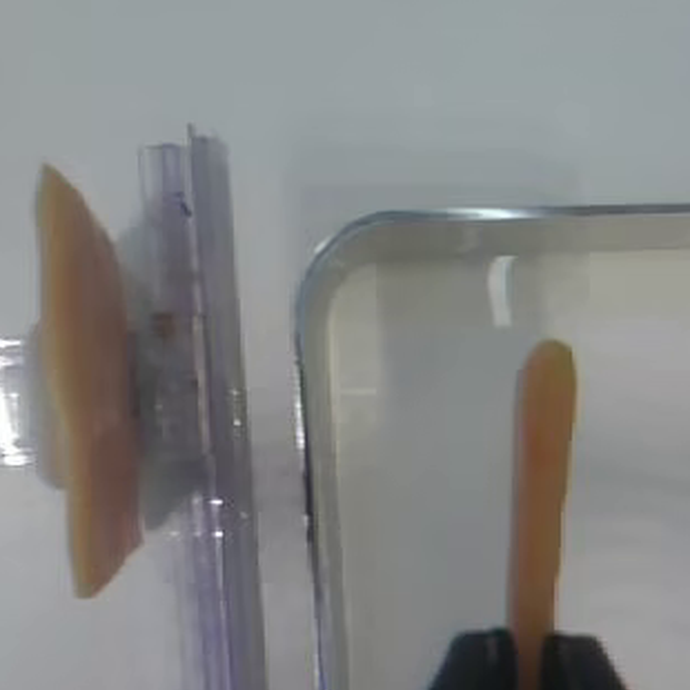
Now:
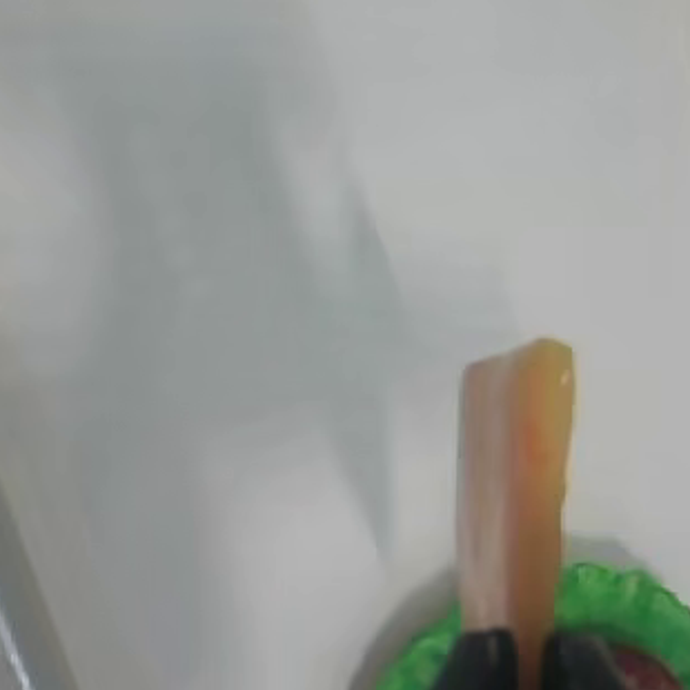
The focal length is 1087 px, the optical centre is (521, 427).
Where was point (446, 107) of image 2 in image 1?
out of view
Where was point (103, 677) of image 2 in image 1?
out of view
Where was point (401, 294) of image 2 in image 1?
out of view
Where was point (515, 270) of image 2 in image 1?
out of view
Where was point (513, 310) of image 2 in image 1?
out of view
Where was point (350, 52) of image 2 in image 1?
out of view
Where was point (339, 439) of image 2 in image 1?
out of view
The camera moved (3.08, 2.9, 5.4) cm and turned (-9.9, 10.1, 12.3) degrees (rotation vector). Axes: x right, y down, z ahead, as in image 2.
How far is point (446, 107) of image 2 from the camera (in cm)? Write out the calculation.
In image 1: out of view, so can't triangulate
Estimated depth: about 30.0 cm
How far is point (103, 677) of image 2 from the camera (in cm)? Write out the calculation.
In image 1: out of view, so can't triangulate
Estimated depth: about 28.5 cm
